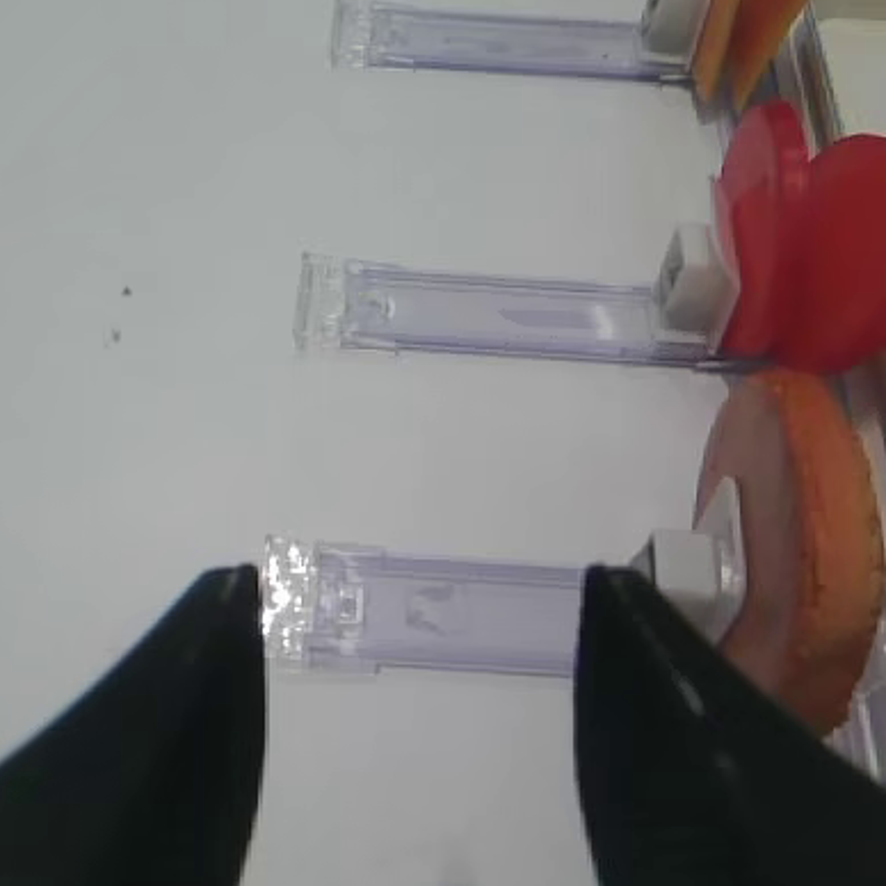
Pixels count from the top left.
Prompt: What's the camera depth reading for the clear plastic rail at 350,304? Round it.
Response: I'd estimate 0.40 m.

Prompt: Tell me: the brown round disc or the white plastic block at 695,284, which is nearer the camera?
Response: The brown round disc, it seems.

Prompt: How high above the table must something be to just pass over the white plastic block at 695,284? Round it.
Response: Its top is 0.04 m up.

